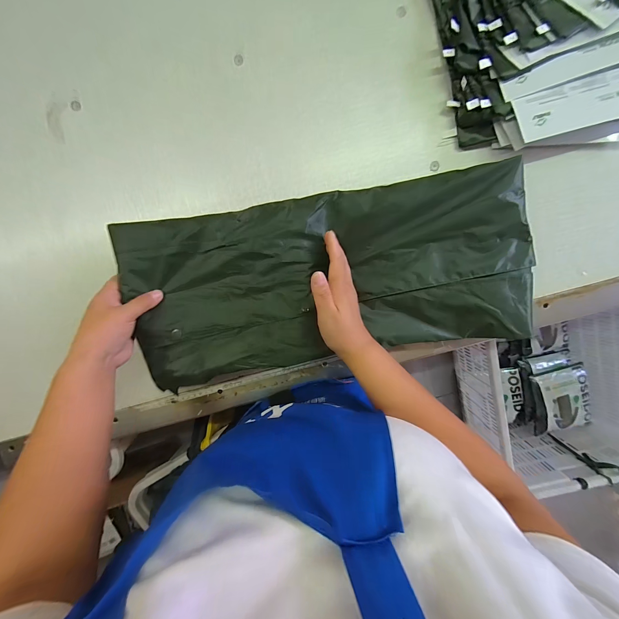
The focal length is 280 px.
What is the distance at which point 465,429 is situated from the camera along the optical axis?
0.291 meters

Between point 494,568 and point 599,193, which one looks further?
point 599,193

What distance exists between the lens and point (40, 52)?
0.401 meters

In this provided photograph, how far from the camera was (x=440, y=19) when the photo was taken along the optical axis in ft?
1.299

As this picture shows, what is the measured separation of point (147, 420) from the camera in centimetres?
44.5

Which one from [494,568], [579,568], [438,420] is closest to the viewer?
[494,568]

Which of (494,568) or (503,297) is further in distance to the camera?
(503,297)

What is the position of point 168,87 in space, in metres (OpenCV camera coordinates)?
(-0.207, -0.324, 0.405)

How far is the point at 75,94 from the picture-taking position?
0.408 m

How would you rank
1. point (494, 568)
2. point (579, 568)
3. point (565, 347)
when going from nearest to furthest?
point (494, 568)
point (579, 568)
point (565, 347)

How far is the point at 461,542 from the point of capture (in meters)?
0.147

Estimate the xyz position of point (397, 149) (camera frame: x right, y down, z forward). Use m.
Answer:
(0.133, -0.243, 0.418)

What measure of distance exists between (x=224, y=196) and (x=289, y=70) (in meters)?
0.205

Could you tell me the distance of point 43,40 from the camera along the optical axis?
0.399m

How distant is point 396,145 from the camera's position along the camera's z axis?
41.8cm

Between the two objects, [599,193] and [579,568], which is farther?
[599,193]

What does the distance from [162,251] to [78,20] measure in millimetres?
373

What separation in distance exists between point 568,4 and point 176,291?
25.31 inches

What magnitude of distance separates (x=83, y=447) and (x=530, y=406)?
5.360ft

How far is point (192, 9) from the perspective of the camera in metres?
0.404

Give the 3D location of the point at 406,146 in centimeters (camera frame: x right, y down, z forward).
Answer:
(14.7, -24.6, 41.9)

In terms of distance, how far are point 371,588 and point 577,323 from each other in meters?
1.564

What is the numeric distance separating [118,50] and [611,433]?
2.020 m
